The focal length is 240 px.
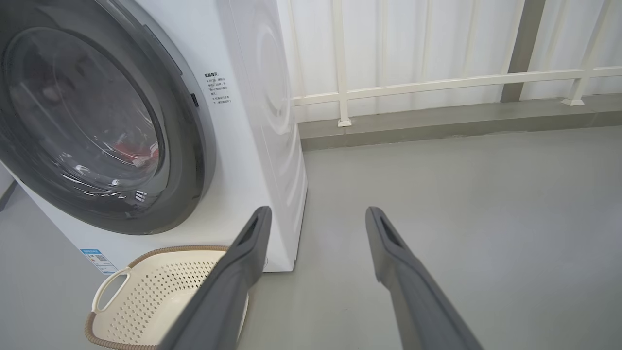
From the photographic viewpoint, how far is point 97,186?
521 mm

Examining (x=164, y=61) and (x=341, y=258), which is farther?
(x=341, y=258)

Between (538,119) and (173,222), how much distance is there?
5.001 ft

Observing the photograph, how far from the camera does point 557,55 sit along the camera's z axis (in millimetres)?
1092

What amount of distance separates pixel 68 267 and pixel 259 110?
934 millimetres

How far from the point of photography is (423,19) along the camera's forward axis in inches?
42.82

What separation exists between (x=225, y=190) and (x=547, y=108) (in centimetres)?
151.8

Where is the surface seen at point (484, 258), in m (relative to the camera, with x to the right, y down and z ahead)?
(0.449, 0.163, 0.604)

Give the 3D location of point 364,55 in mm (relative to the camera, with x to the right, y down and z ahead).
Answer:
(274, -707, 1195)

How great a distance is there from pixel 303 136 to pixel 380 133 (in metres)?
0.405

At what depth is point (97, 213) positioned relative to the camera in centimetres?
51.1

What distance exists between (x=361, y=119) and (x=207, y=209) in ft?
3.649

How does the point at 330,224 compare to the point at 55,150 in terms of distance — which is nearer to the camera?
the point at 55,150

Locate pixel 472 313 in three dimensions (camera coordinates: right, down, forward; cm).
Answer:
(34.7, 25.4, 50.0)

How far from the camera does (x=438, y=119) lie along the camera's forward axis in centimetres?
121.0

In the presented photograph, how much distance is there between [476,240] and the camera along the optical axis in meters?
0.654

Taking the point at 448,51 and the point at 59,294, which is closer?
the point at 59,294

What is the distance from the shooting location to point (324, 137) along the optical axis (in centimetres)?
127.0

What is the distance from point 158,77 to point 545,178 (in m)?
1.154

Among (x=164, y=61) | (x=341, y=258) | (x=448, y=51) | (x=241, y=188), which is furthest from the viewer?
(x=448, y=51)

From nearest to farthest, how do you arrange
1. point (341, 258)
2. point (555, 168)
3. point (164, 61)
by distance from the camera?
point (164, 61)
point (341, 258)
point (555, 168)

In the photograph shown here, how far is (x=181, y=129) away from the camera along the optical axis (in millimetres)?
377

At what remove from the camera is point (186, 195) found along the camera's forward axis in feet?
1.491
